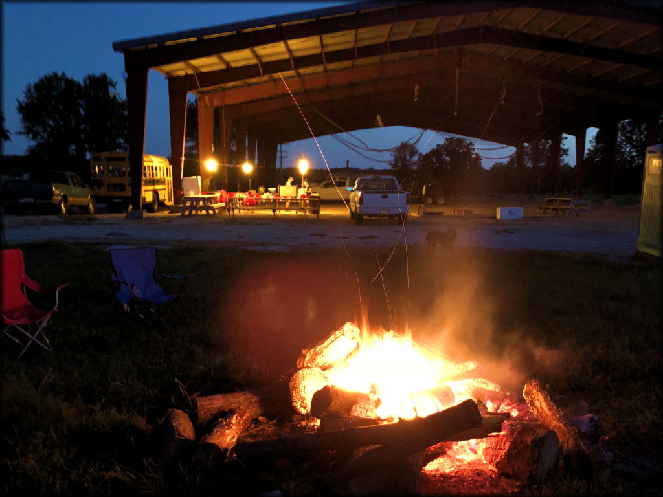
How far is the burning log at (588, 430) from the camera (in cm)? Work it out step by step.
Endpoints: (570, 422), (602, 422)
True size ~ 20.0 cm
Size in pixels = 602 - 570 = 32 px
Focal length ~ 450 px
Distance from the camera = focal length * true size / size in pixels = 450 * 20.0 / 32 = 281.2 cm
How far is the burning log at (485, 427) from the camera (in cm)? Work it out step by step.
Endpoints: (445, 441), (510, 415)
True size ~ 42.4 cm
Size in pixels = sqrt((510 - 445)**2 + (441 - 415)**2) = 70 px
Distance from the camera = focal length * true size / size in pixels = 450 * 42.4 / 70 = 272.6 cm
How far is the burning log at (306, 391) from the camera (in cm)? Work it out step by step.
Endpoints: (306, 367), (306, 414)
True size ~ 33.4 cm
Size in pixels = 414 - 367 = 47 px
Distance from the camera = focal length * true size / size in pixels = 450 * 33.4 / 47 = 319.8 cm
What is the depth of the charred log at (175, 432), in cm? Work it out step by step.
Endpoints: (174, 408), (181, 461)
True size ~ 33.0 cm
Size in pixels = sqrt((181 - 174)**2 + (461 - 408)**2) = 53 px
Distance from the camera = focal length * true size / size in pixels = 450 * 33.0 / 53 = 280.2 cm
